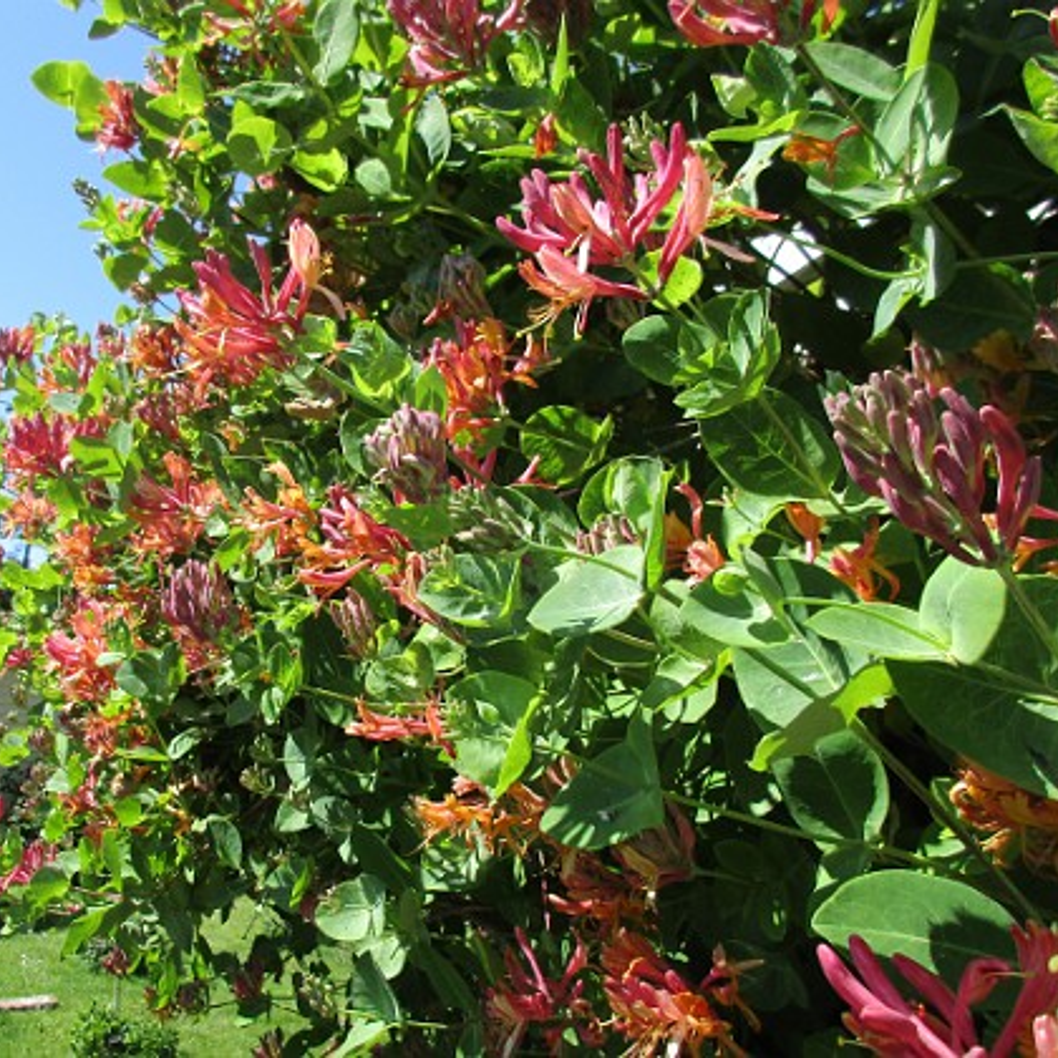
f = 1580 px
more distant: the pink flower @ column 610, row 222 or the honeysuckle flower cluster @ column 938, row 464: the pink flower
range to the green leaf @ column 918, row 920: 0.505 m
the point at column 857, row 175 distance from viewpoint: 0.583 m
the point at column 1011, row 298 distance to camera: 0.599 m
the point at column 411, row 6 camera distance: 0.683 m
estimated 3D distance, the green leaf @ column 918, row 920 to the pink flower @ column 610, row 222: 0.263 m
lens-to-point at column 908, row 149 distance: 0.561 m
